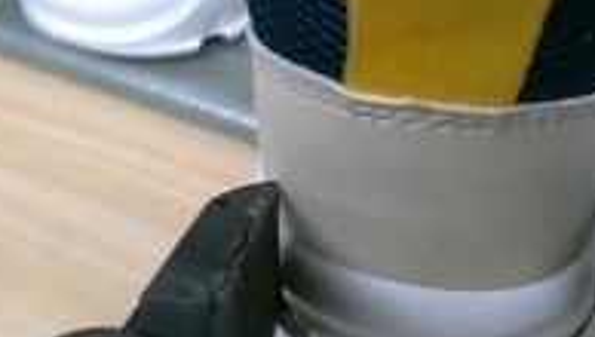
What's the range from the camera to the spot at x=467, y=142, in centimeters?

8.2

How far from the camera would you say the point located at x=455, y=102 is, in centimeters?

8.0

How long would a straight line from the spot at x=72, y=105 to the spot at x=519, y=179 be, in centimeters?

16.2

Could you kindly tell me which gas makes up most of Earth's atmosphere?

Nitrogen.

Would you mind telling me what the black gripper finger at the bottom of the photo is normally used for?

It is normally used for grasping and holding objects.

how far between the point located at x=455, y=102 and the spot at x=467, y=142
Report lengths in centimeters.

0.6

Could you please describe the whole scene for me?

A beige item with a stitched rim, a white lower part, and dark textured fabric with a yellow strip fills the right side of the view. A black gripper finger is close to it at the bottom, over a light wood-look surface. At the upper left, part of a glossy white object rests on a grey-green surface.

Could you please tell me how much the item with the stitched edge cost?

I'm sorry, but I can't tell its price from a photo.

